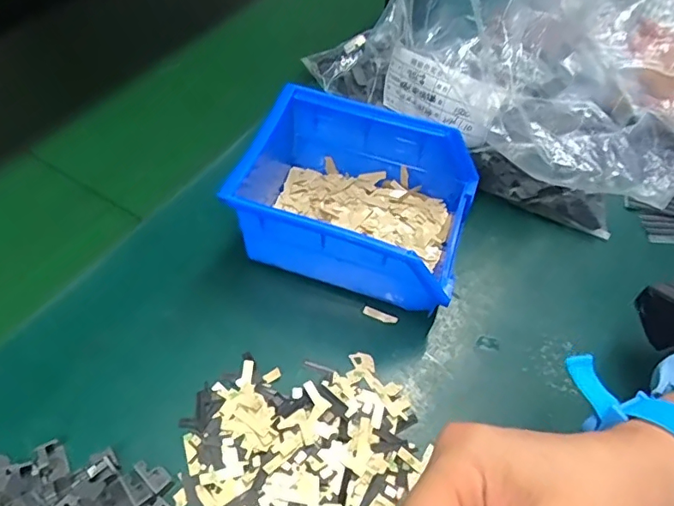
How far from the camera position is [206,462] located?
10.74 inches

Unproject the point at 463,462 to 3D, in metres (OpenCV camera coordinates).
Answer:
(0.043, 0.071, 0.177)

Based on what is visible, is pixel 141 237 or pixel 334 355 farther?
pixel 141 237

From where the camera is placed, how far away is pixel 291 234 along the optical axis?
0.994ft

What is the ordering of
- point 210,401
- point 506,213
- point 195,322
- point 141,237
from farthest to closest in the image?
1. point 506,213
2. point 141,237
3. point 195,322
4. point 210,401

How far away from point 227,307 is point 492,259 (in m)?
0.184

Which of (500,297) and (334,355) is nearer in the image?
(334,355)

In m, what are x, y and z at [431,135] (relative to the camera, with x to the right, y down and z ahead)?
(0.061, -0.076, 0.338)

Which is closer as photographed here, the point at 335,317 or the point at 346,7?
the point at 335,317

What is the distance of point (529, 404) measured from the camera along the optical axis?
30.6cm

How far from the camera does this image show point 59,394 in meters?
0.291

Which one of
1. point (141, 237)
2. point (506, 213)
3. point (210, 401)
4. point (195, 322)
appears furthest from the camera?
point (506, 213)

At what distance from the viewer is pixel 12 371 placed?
29.9 cm

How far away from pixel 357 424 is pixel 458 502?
0.120 metres

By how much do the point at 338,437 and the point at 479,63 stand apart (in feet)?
0.819

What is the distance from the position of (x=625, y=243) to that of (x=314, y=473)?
0.913 feet

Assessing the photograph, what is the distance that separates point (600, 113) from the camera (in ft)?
1.082

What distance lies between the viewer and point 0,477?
10.13 inches

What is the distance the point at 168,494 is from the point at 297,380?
88 mm

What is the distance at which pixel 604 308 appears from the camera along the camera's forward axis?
0.352 m

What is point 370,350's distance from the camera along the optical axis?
321mm

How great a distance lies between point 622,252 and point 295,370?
9.98 inches

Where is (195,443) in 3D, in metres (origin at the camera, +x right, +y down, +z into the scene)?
(-0.075, 0.102, 0.280)
